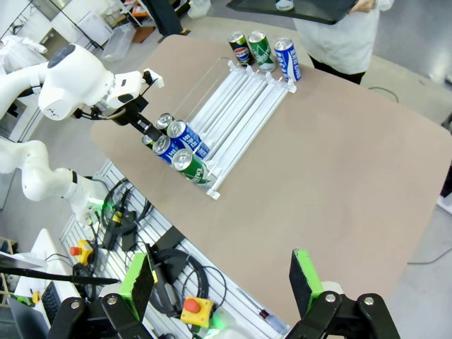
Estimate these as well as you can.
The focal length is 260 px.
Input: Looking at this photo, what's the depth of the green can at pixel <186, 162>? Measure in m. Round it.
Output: 0.55
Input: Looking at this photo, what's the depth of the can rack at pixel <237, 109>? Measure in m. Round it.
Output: 0.72
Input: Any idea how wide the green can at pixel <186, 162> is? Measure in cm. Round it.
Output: 5
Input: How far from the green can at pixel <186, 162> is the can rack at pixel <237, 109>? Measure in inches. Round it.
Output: 10
